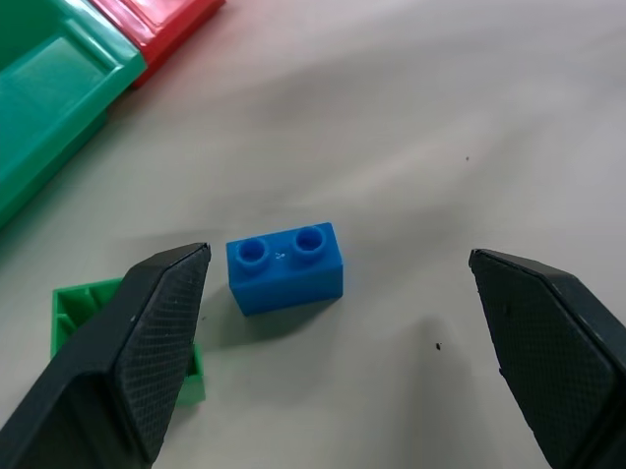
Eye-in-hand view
<question>How much distance separates the camera from the blue block @ (286, 266)? (in centimeters) Answer in a sentence.</question>
<answer>The distance from the camera to the blue block @ (286, 266) comes out to 10.3 centimetres.</answer>
<question>How much distance separates the camera from the surface at (291, 258)? (in centimeters) Answer in a sentence.</question>
<answer>The distance from the camera to the surface at (291, 258) comes out to 10.4 centimetres.</answer>
<question>How much distance separates the camera from the green block @ (73, 313)? (in centimeters) Answer in a sentence.</question>
<answer>The distance from the camera to the green block @ (73, 313) comes out to 10.3 centimetres.</answer>
<question>How much distance separates the camera from the surface at (249, 447)? (in centimeters) Answer in a sentence.</question>
<answer>The distance from the camera to the surface at (249, 447) comes out to 9.5 centimetres.</answer>
<question>How much distance separates the camera from the surface at (49, 104)? (in centimeters) Answer in a sentence.</question>
<answer>The distance from the camera to the surface at (49, 104) comes out to 13.1 centimetres.</answer>
<question>How much distance separates the camera from the surface at (435, 419)? (in centimeters) Answer in a sentence.</question>
<answer>The distance from the camera to the surface at (435, 419) comes out to 9.3 centimetres.</answer>
<question>camera to the surface at (239, 303) distance pls
(in centimeters) Answer in a sentence.</question>
<answer>Along the camera's viewing axis, the surface at (239, 303) is 10.8 centimetres out.</answer>
